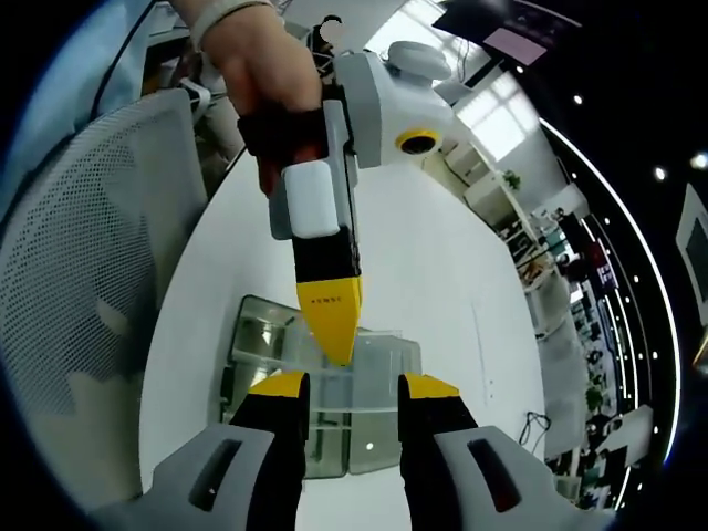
What distance separates the point at (438,167) from the camera? A rough figure will do. approx. 353 cm
Please report the distance between the lens and the point at (370,79). A rough figure will do. approx. 8 cm
Along the viewing direction, how far away is the point at (378,408)? A rough figure will do. approx. 23 cm
Along the optical axis, what's the offset from the point at (251,308) to the point at (429,187)? A rough figure will do. approx. 51 cm
How far off is the point at (299,210) from whoever took this picture? A rough figure will do. approx. 9 cm
dist the point at (251,308) to the point at (438,167)? A rough figure will do. approx. 407 cm
In this image, is the point at (417,126) over 17 cm away from the camera? nope
